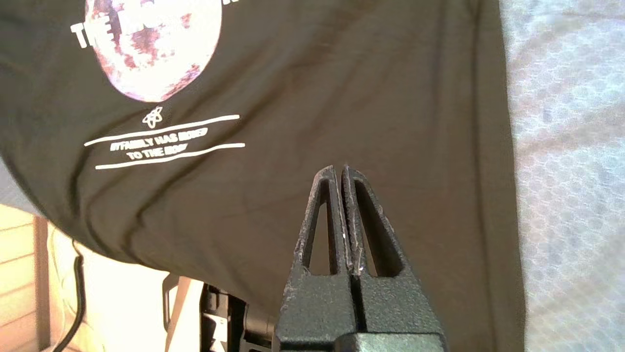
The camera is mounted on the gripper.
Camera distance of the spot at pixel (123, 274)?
1.15 m
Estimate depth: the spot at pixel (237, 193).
0.25 m
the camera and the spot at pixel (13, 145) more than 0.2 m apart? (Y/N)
Y
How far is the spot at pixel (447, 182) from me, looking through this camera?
0.20 m
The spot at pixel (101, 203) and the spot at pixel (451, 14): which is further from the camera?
The spot at pixel (101, 203)
